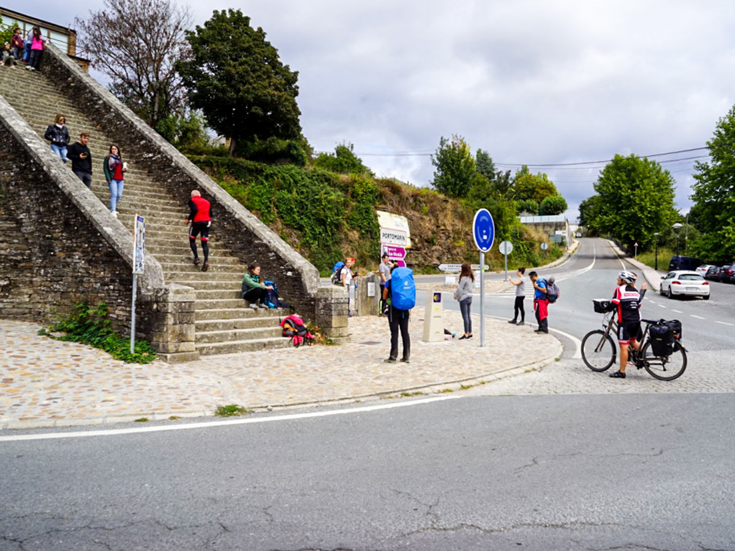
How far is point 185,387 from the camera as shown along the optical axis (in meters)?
7.09

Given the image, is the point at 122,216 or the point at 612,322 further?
the point at 122,216

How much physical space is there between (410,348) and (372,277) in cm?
666

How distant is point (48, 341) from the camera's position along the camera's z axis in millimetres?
9133

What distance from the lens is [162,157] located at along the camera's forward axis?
15.6 metres

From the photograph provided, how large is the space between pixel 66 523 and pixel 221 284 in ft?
28.0

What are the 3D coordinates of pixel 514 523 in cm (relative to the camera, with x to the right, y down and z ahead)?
(94, 159, 342)

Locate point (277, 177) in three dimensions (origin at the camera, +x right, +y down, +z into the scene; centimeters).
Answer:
(-506, -547, 2988)

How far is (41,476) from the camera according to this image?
411 cm

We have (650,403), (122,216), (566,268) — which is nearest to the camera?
(650,403)

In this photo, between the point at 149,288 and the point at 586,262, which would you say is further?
the point at 586,262

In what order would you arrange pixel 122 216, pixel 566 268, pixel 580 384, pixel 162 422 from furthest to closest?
pixel 566 268 > pixel 122 216 > pixel 580 384 > pixel 162 422

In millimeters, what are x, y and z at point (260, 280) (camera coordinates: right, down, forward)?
(-2376, 116, 11867)

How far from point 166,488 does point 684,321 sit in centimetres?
1770

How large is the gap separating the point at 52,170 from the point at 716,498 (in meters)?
12.0

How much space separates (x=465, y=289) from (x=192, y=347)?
6872 millimetres

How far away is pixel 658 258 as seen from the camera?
6053 centimetres

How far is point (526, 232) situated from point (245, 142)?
118ft

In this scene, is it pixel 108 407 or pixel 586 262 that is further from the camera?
pixel 586 262

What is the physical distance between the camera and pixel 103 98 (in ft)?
58.1

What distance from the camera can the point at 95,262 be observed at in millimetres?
9789

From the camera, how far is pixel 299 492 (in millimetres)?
3875

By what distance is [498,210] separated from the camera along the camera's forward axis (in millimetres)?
49281
